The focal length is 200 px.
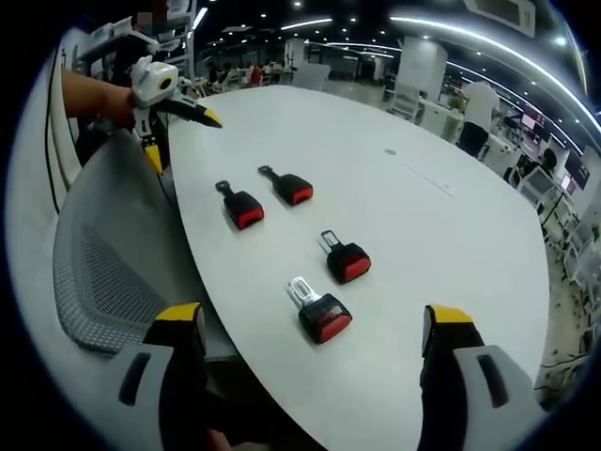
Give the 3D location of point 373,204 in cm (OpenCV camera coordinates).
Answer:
(14.8, -4.6, 42.2)

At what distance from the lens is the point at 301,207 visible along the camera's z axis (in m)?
0.391

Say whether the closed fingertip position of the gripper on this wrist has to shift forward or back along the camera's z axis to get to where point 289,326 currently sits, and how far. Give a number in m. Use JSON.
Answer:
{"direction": "forward", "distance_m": 0.100}

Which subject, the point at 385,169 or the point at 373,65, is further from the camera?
the point at 373,65

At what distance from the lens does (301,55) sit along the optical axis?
11.934ft

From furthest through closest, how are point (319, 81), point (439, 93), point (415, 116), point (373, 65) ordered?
point (373, 65) → point (439, 93) → point (415, 116) → point (319, 81)

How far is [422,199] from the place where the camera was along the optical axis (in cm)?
46.9

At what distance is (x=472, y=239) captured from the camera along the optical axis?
0.383 m

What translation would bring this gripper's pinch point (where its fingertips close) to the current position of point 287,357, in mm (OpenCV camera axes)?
(-26, 94, 71)

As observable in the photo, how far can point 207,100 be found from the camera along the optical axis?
4.038 feet

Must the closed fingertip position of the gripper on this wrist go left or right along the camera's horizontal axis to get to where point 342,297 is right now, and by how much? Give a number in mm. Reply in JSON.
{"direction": "right", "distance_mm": 46}

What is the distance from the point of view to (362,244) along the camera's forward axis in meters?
0.335

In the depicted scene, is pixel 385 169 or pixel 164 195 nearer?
pixel 164 195

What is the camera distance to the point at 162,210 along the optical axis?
34.2cm

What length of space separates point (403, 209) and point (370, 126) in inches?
23.99

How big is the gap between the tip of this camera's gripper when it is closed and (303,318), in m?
0.108

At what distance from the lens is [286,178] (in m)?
0.405

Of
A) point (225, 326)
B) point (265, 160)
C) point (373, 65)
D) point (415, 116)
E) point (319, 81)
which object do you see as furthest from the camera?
point (373, 65)

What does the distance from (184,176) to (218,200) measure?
0.544 feet

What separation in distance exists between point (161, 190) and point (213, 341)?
36.7 centimetres

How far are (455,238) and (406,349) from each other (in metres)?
0.311

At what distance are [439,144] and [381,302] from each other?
3.539ft

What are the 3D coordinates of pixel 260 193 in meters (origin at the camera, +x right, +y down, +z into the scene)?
(-0.097, -0.068, 0.411)

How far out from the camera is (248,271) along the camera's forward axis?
27.8cm

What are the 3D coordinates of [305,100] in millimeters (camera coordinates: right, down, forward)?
(-4, -808, 1107)

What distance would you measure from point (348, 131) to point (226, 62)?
4205 mm

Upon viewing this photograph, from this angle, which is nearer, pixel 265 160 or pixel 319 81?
pixel 265 160
